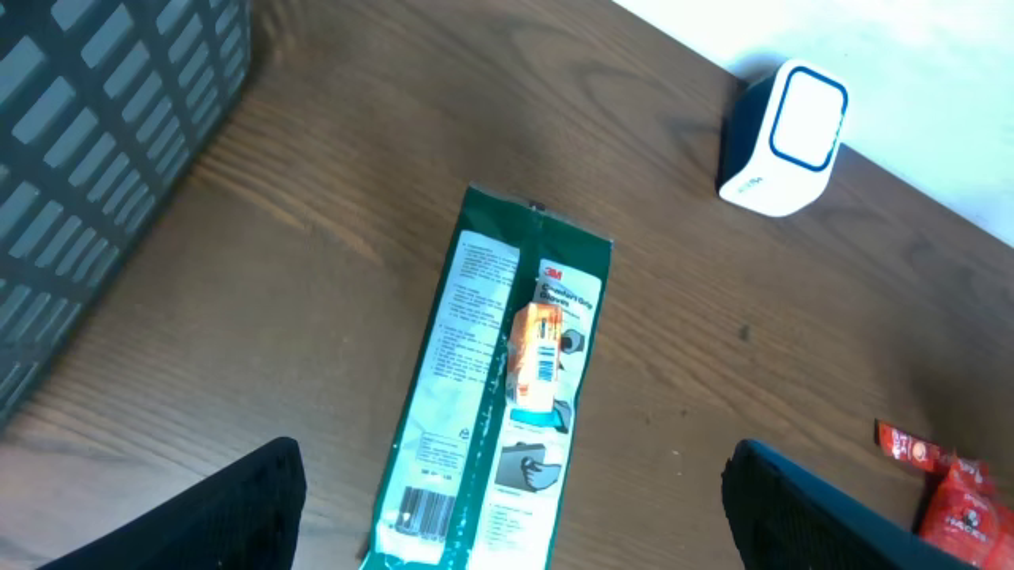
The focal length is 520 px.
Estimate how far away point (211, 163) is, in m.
0.371
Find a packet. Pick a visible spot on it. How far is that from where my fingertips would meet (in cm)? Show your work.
Where the fingertips would meet: at (505, 467), depth ≈ 9.5 cm
Packet: at (466, 513), depth ≈ 36.6 cm
Ahead = object depth - fingertip depth = 36.6 - 9.5 = 27.1 cm
Right of the fingertips ≈ -3.0 cm
Down from the fingertips ≈ 12.9 cm
Distance = sqrt(ahead^2 + right^2 + down^2) = sqrt(27.1^2 + (-3.0)^2 + 12.9^2) = 30.2 cm
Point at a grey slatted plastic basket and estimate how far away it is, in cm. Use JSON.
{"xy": [124, 68], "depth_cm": 20.8}
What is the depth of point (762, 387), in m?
0.488
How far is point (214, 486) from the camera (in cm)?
7.3
